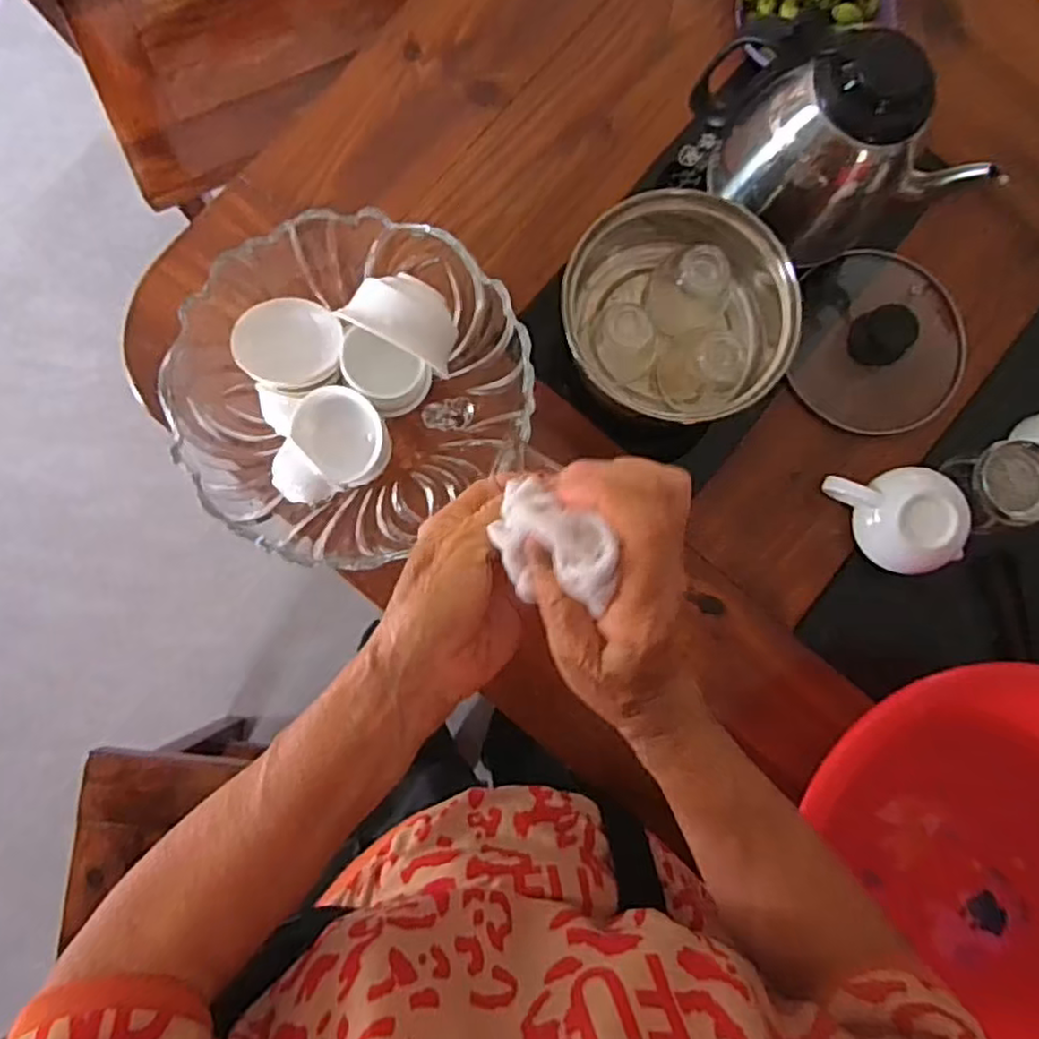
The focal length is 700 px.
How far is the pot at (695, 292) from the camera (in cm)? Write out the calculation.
Edge pixels: (560, 306), (802, 306)
Physical size ≈ 17.9 cm
Size in pixels = 802 - 560 = 242 px
Distance = focal length × physical size / size in pixels = 700 × 17.9 / 242 = 51.8 cm
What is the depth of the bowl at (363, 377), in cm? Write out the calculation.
Edge pixels: (157, 385), (535, 385)
Physical size ≈ 26.9 cm
Size in pixels = 535 - 157 = 378 px
Distance = focal length × physical size / size in pixels = 700 × 26.9 / 378 = 49.8 cm
